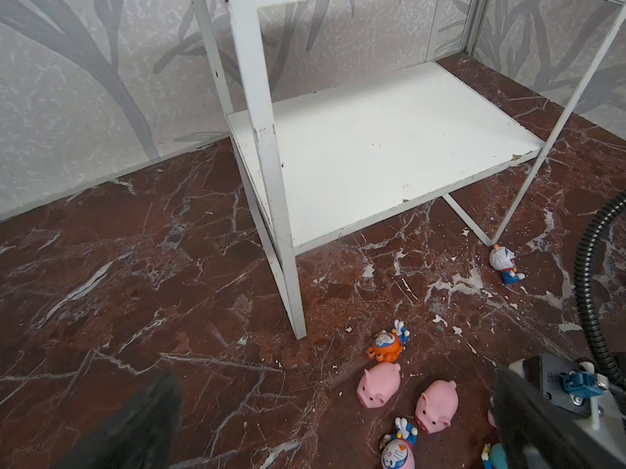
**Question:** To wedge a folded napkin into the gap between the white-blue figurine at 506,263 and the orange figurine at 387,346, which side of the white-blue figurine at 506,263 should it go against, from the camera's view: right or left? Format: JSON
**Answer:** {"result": "left"}

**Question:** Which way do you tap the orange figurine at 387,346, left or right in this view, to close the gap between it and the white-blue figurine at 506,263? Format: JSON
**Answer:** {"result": "right"}

